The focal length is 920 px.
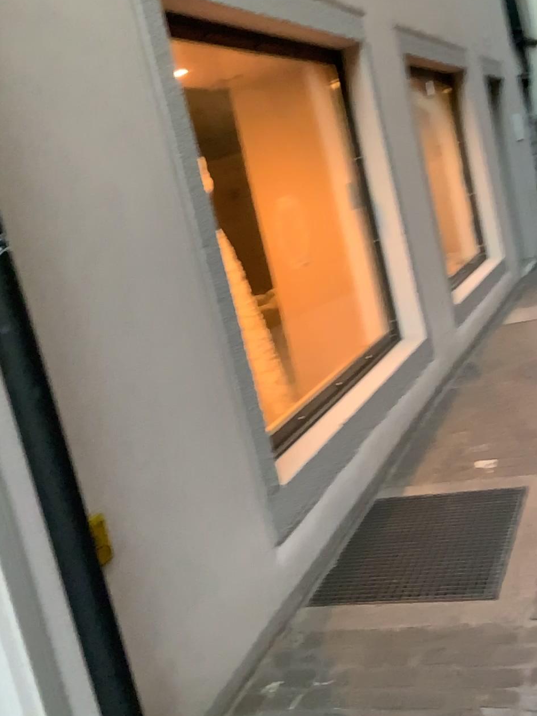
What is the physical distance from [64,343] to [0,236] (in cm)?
35

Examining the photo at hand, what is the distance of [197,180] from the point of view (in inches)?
112

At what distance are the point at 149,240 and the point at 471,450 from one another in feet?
7.29

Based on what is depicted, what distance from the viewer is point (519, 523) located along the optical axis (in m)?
3.31

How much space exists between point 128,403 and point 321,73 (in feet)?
8.86

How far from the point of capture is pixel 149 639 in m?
2.23

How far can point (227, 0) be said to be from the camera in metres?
3.34

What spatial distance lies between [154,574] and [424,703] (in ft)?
2.52

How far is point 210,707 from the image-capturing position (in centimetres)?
249

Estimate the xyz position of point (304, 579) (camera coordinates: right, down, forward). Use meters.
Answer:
(0.12, 0.75, 3.14)

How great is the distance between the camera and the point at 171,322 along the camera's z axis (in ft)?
8.41

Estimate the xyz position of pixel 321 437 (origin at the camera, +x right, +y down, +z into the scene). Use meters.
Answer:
(0.21, 0.31, 3.61)

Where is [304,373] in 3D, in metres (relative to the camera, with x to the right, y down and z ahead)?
(0.15, 0.06, 3.75)

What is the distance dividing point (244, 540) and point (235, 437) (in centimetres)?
31

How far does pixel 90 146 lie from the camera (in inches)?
91.9

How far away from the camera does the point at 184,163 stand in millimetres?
2756

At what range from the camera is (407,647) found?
2662mm
